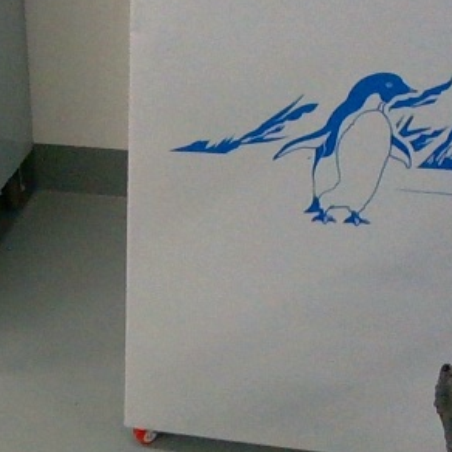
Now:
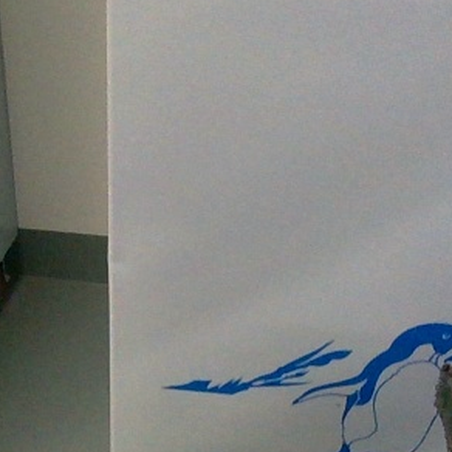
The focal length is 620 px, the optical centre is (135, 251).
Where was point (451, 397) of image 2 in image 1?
on the gripper
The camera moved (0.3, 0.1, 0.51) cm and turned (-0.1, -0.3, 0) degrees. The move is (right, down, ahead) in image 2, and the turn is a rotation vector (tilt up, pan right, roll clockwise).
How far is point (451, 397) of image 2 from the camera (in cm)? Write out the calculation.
In image 1: it moves with the camera, so can't triangulate
Depth by eye ≈ 9.7 cm
